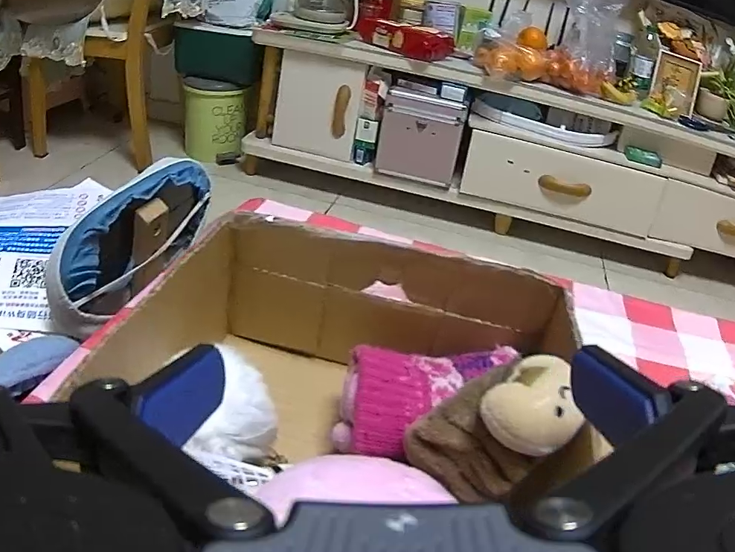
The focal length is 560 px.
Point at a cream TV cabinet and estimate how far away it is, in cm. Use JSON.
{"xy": [553, 183], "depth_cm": 126.2}
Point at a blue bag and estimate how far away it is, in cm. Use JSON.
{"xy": [122, 243], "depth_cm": 45.0}
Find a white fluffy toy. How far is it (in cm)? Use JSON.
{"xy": [244, 407], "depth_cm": 23.3}
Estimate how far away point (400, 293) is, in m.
0.306
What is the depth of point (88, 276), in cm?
41.2
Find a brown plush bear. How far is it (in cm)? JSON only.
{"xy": [530, 407], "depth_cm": 18.3}
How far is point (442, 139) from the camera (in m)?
1.265
